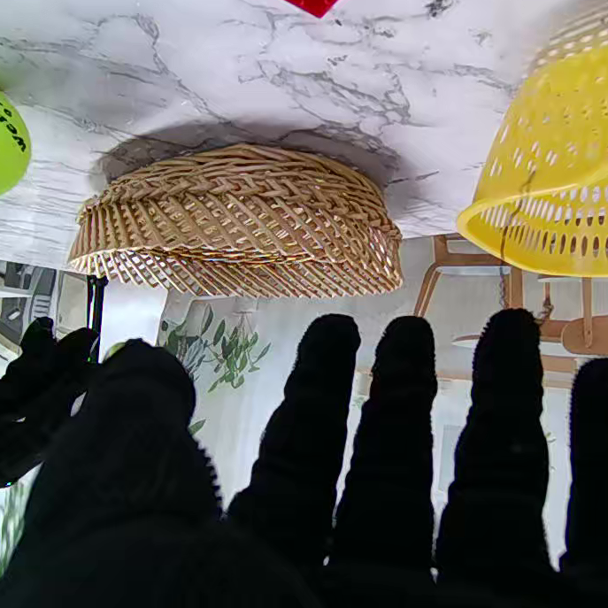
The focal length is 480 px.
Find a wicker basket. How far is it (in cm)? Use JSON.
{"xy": [243, 219], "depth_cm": 28.6}
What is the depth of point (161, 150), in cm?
32.7
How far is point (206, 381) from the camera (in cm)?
102.5
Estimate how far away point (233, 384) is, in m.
0.974
